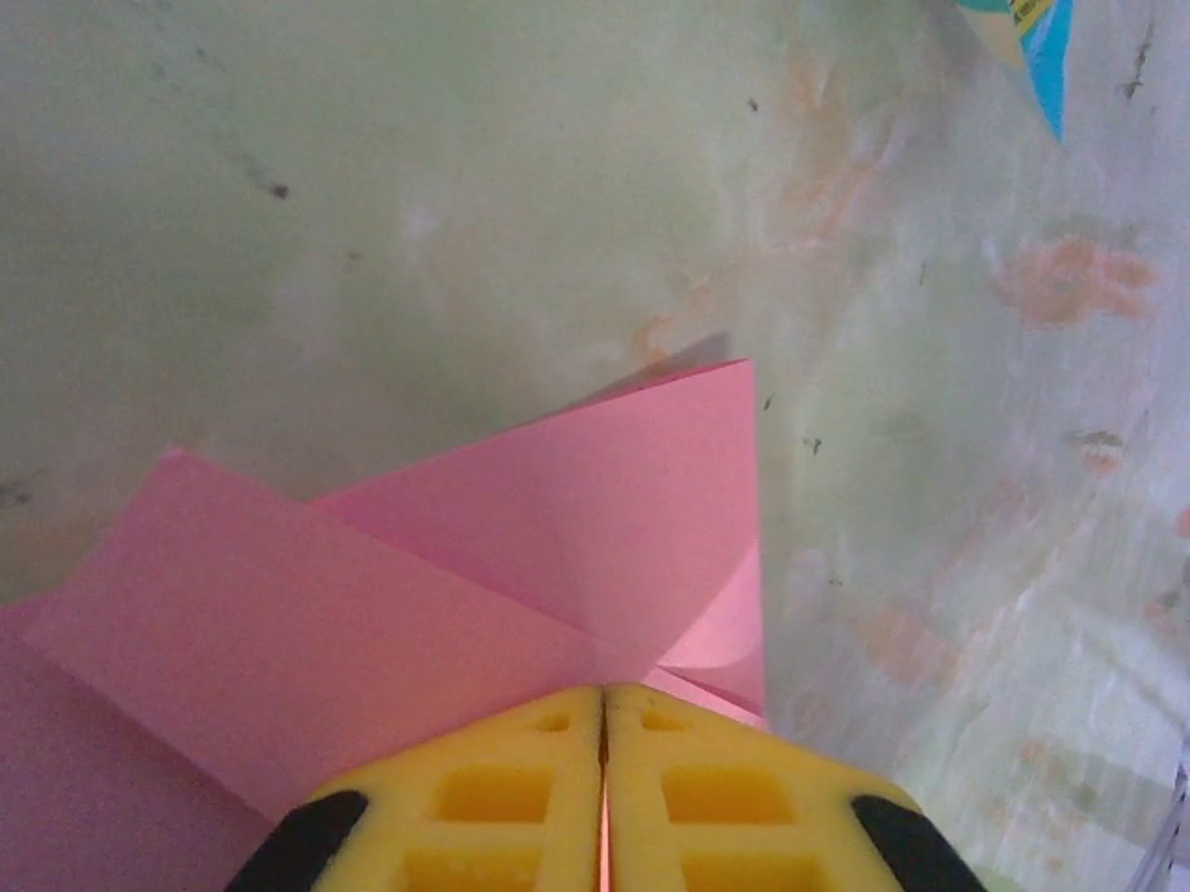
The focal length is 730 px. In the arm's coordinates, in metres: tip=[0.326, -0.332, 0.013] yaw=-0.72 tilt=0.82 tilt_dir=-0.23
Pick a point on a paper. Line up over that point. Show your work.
Paper: at (283, 642)
Going straight down, the gripper lands at: (603, 673)
Offset right in the picture ≈ -0.040 m
Offset up in the picture ≈ 0.017 m
Picture right, in the arm's axes = (cos(yaw), sin(yaw)) = (cos(-0.72), sin(-0.72)) = (0.752, -0.659)
Picture up, in the arm's axes = (-sin(yaw), cos(yaw)) = (0.659, 0.752)
Move = offset right · picture right + offset up · picture up = -0.040 · (0.752, -0.659) + 0.017 · (0.659, 0.752) = (-0.019, 0.039) m
Goal = tip + move = (0.326, -0.332) + (-0.019, 0.039) = (0.307, -0.293) m
Distance to move = √((-0.019)² + 0.039²) = 0.043 m
Lined up before the move (within 0.02 m)? 0.043 ≥ 0.02, so no
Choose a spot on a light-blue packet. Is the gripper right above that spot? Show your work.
Light-blue packet: at (1027, 32)
Going straight down, the gripper lands at: (603, 673)
Offset right in the picture ≈ 0.067 m
Offset up in the picture ≈ 0.089 m
Picture right, in the arm's axes = (cos(yaw), sin(yaw)) = (cos(-0.72), sin(-0.72)) = (0.752, -0.659)
Picture up, in the arm's axes = (-sin(yaw), cos(yaw)) = (0.659, 0.752)
Move = offset right · picture right + offset up · picture up = 0.067 · (0.752, -0.659) + 0.089 · (0.659, 0.752) = (0.109, 0.023) m
Goal = tip + move = (0.326, -0.332) + (0.109, 0.023) = (0.435, -0.309) m
Distance to move = √(0.109² + 0.023²) = 0.111 m
Lined up (within 0.02 m)? 0.111 ≥ 0.02, so no
